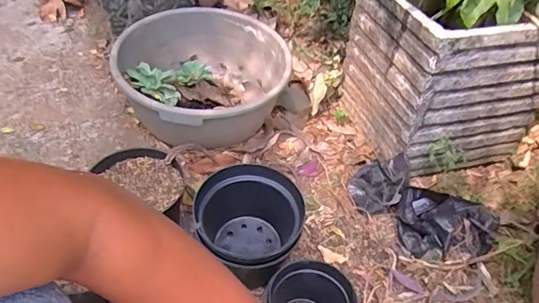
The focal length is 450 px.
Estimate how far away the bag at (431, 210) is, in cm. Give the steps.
Edge pixels: (356, 171), (486, 253)
True size ≈ 29.9 cm
Size in pixels = √((486 - 356)² + (253 - 171)²) = 154 px
Distance = focal length × true size / size in pixels = 450 × 29.9 / 154 = 87.4 cm
